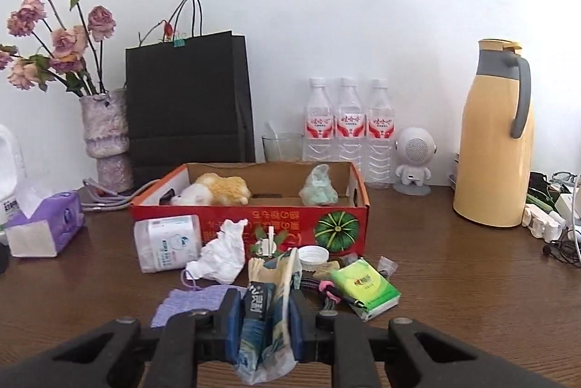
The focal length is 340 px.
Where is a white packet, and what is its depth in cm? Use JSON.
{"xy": [167, 244], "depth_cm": 40.8}
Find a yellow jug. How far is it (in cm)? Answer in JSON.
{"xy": [494, 142], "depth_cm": 44.1}
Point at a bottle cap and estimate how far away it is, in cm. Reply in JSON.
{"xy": [313, 255], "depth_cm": 42.0}
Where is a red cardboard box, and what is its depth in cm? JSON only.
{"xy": [300, 214], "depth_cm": 42.3}
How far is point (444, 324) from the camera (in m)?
0.299
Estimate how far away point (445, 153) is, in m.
0.664
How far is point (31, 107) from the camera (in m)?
0.825
